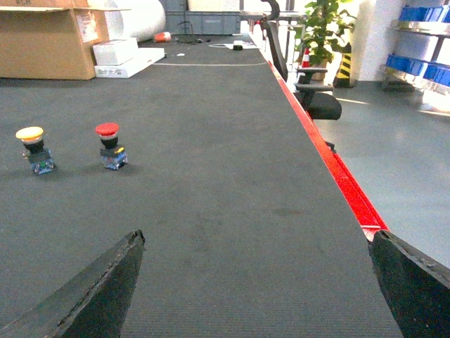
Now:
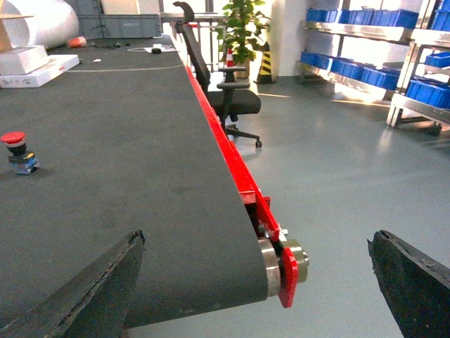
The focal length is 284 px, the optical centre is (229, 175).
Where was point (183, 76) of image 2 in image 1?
[269, 74]
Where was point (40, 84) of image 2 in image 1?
[129, 75]
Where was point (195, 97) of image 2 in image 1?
[285, 98]
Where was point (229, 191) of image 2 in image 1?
[347, 222]
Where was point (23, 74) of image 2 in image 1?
[116, 64]
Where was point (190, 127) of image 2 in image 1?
[284, 132]
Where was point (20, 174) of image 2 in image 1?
[108, 169]
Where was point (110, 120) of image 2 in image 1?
[196, 117]
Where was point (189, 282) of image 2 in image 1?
out of view
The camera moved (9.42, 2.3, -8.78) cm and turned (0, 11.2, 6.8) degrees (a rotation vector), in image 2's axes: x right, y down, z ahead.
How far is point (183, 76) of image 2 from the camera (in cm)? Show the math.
Same point in image 1: (269, 74)
Lens distortion: small
Without the rotation = (269, 74) rotated by (0, -11.2, -6.8) degrees = (201, 74)
Shift in x = 201 - 183 = 18 px
Pixels from centre = 201 - 229 = -28 px
Depth = (focal length * move right - pixels from centre * move ahead) / shift = (284 * 9.42 - (-28) * (-8.78)) / 18 = (2675.28 - 245.84) / 18 = 2429.44 / 18 = 135.0 cm
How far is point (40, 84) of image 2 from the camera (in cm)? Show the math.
Same point in image 1: (129, 75)
Lens distortion: small
Without the rotation = (129, 75) rotated by (0, -11.2, -6.8) degrees = (48, 82)
Shift in x = 48 - 40 = 8 px, too small to triangulate
Estimated depth ~ 116.5 cm
